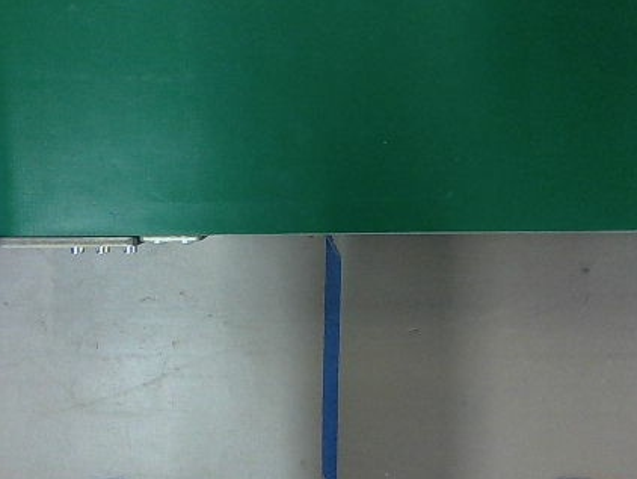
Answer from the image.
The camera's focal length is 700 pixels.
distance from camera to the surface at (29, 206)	0.366 metres
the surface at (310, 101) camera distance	0.369 metres
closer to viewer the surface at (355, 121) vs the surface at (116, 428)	the surface at (355, 121)
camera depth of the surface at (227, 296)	0.446 metres
